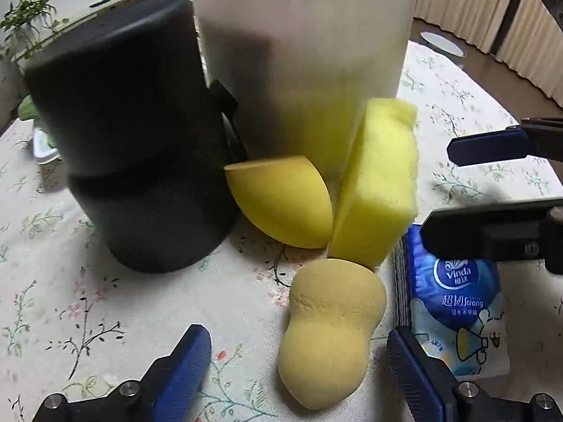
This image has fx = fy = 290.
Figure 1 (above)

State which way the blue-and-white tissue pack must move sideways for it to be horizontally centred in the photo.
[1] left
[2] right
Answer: 1
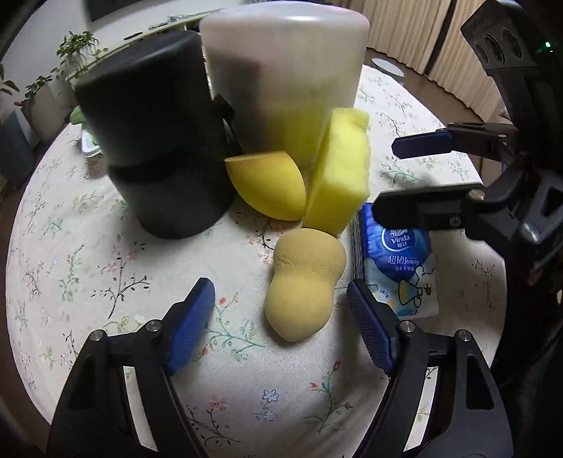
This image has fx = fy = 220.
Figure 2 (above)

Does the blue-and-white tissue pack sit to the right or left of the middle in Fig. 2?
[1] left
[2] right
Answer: 2
